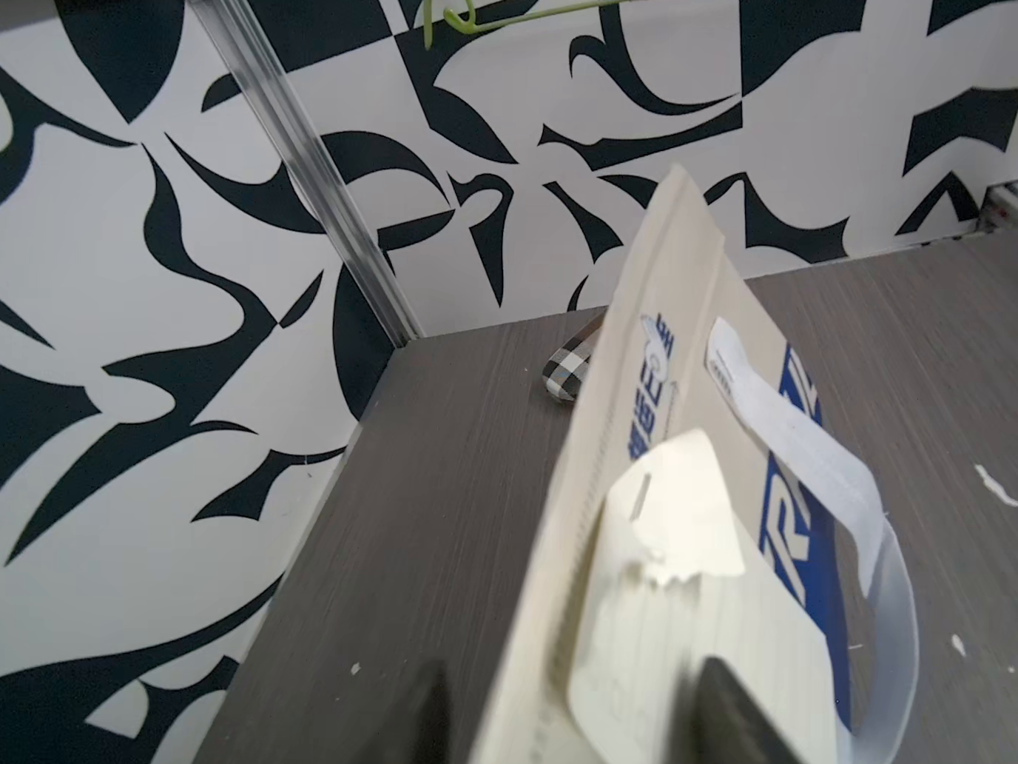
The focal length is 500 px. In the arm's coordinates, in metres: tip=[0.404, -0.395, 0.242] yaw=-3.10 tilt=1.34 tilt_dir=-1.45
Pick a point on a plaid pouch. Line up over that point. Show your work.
Plaid pouch: pixel (567, 370)
Going straight down, the gripper lands at: (564, 687)
Error right in the image ≈ -0.053 m
Error up in the image ≈ 0.342 m
Image right, in the arm's axes = (cos(yaw), sin(yaw)) = (cos(-3.10), sin(-3.10)) = (-0.999, -0.042)
Image up, in the arm's axes = (-sin(yaw), cos(yaw)) = (0.042, -0.999)
Move = error right * image right + error up * image up = -0.053 * (-0.999, -0.042) + 0.342 * (0.042, -0.999) = (0.067, -0.339) m
Target = tip + move = (0.404, -0.395) + (0.067, -0.339) = (0.471, -0.734) m
Length of the move = sqrt(0.067^2 + (-0.339)^2) = 0.346 m
Lined up before the move (within 0.02 m)? 0.346 >= 0.02, so no
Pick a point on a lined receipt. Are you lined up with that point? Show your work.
Lined receipt: pixel (724, 592)
Going straight down, the gripper lands at: (564, 687)
Error right in the image ≈ 0.034 m
Error up in the image ≈ 0.019 m
Image right, in the arm's axes = (cos(yaw), sin(yaw)) = (cos(-3.10), sin(-3.10)) = (-0.999, -0.042)
Image up, in the arm's axes = (-sin(yaw), cos(yaw)) = (0.042, -0.999)
Move = error right * image right + error up * image up = 0.034 * (-0.999, -0.042) + 0.019 * (0.042, -0.999) = (-0.033, -0.020) m
Target = tip + move = (0.404, -0.395) + (-0.033, -0.020) = (0.371, -0.415) m
Length of the move = sqrt((-0.033)^2 + (-0.020)^2) = 0.039 m
Lined up (within 0.02 m)? 0.039 >= 0.02, so no
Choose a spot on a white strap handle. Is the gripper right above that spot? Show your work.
White strap handle: pixel (803, 447)
Going straight down, the gripper lands at: (564, 687)
Error right in the image ≈ 0.073 m
Error up in the image ≈ 0.083 m
Image right, in the arm's axes = (cos(yaw), sin(yaw)) = (cos(-3.10), sin(-3.10)) = (-0.999, -0.042)
Image up, in the arm's axes = (-sin(yaw), cos(yaw)) = (0.042, -0.999)
Move = error right * image right + error up * image up = 0.073 * (-0.999, -0.042) + 0.083 * (0.042, -0.999) = (-0.069, -0.086) m
Target = tip + move = (0.404, -0.395) + (-0.069, -0.086) = (0.335, -0.481) m
Length of the move = sqrt((-0.069)^2 + (-0.086)^2) = 0.110 m
Lined up (within 0.02 m)? 0.110 >= 0.02, so no
